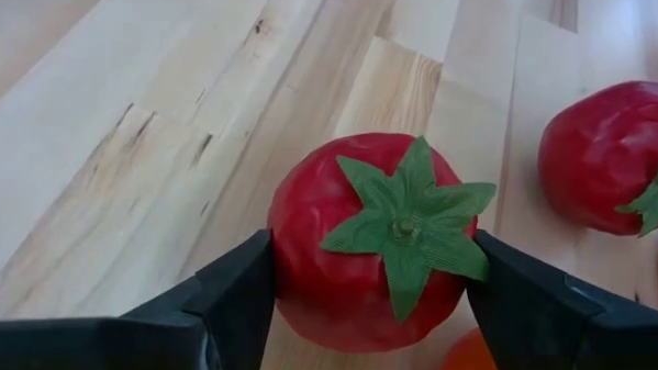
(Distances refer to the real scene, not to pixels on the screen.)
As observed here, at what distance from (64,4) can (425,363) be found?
228mm

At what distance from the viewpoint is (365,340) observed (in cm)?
9.2

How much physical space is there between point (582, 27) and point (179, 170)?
0.282m

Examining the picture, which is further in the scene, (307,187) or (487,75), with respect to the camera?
(487,75)

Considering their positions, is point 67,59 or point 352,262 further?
point 67,59

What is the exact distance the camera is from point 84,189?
0.138 m

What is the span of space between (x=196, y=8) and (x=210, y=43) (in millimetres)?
25

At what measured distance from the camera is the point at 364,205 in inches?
3.57

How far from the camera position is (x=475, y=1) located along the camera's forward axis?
0.234 metres

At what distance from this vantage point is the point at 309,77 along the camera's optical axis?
0.595 ft

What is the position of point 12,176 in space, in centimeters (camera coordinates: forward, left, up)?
(13.5, 11.9, 0.3)

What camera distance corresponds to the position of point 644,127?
129 mm

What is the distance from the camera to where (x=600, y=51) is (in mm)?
240

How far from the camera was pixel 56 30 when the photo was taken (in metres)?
0.165

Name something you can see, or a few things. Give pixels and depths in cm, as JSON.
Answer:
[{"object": "red green-topped tomato", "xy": [366, 244], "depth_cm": 8.6}]

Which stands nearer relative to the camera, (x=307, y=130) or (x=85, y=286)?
(x=85, y=286)

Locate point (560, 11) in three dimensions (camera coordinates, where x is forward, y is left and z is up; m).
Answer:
(0.250, -0.167, 0.125)

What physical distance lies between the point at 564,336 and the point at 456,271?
0.027m
